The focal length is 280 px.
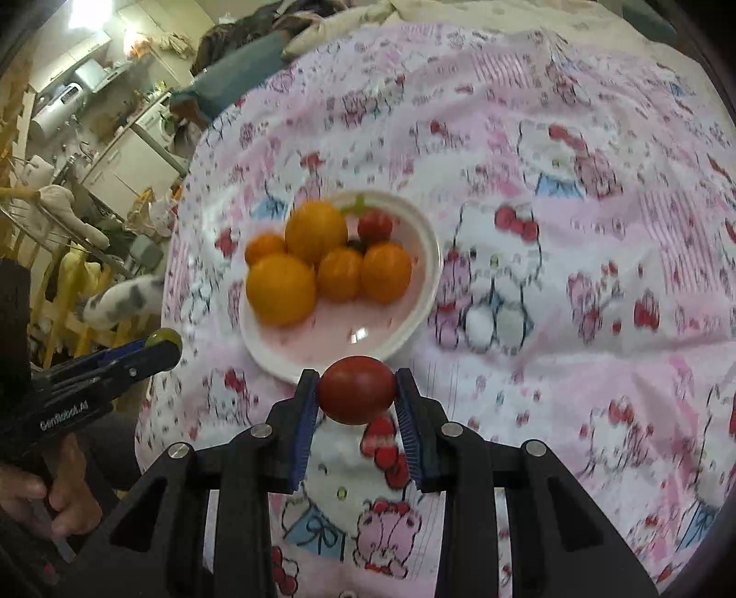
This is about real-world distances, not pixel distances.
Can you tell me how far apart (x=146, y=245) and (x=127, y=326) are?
2.261 ft

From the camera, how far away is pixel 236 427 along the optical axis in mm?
231

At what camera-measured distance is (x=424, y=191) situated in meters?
0.27

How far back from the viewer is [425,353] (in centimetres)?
20.2

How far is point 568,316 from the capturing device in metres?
0.16

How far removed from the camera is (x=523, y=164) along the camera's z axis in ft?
0.75

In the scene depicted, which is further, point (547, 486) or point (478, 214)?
point (478, 214)

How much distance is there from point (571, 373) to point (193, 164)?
23.03 inches

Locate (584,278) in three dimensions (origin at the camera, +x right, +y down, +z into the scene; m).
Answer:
(0.169, -0.020, 0.161)

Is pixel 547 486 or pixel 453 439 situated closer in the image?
pixel 547 486

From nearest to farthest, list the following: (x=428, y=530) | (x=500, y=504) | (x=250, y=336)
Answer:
(x=500, y=504) → (x=428, y=530) → (x=250, y=336)

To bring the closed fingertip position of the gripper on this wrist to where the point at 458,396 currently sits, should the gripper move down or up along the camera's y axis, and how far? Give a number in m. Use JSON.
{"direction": "down", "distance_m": 0.026}

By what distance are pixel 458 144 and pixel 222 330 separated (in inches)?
13.51

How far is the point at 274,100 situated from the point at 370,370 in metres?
0.54

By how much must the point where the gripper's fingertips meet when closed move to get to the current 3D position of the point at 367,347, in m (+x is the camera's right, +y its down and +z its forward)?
(0.007, -0.004, 0.092)

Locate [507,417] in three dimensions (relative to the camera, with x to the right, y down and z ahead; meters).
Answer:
(0.100, 0.074, 0.159)

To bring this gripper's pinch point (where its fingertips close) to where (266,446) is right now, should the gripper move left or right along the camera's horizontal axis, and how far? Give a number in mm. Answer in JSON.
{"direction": "left", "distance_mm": 27}

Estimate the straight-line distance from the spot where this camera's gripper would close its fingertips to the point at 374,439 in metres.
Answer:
0.08

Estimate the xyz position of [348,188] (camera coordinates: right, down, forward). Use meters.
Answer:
(-0.009, -0.132, 0.301)

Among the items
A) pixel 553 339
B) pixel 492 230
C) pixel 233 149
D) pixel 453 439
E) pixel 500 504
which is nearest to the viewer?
pixel 453 439

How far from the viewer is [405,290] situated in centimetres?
22.8

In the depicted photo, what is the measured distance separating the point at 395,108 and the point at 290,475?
441 mm

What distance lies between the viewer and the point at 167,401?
261mm

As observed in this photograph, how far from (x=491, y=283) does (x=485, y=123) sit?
0.778 ft

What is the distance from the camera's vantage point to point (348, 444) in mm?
194

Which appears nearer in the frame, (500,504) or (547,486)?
(547,486)

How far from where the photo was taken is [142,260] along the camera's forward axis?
1.49 meters
